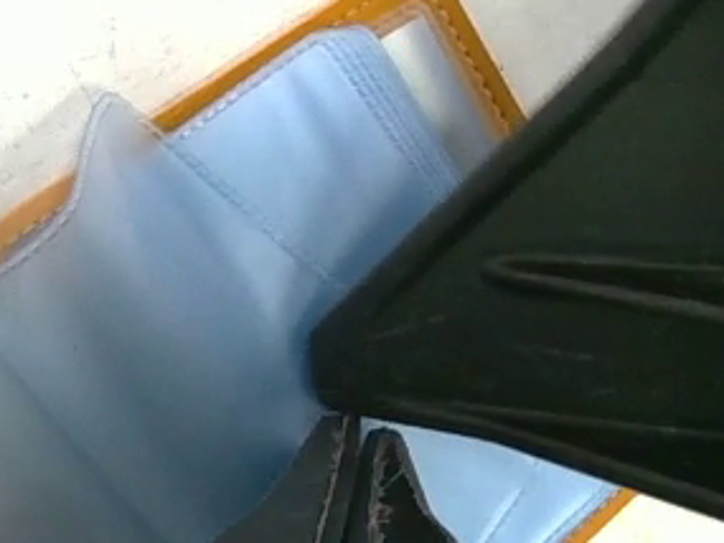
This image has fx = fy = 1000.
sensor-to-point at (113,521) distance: 5.4 inches
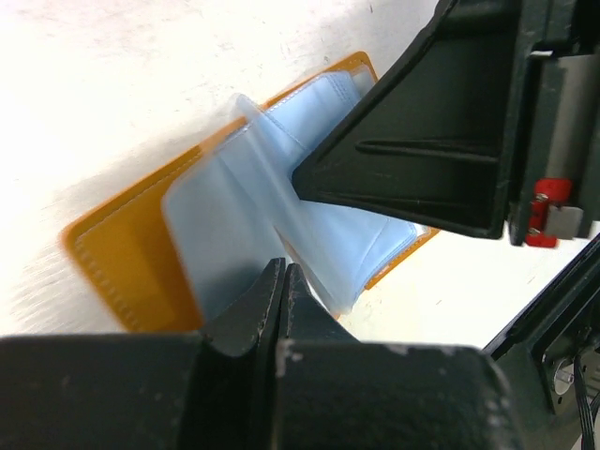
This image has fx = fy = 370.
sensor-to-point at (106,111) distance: 5.1 inches
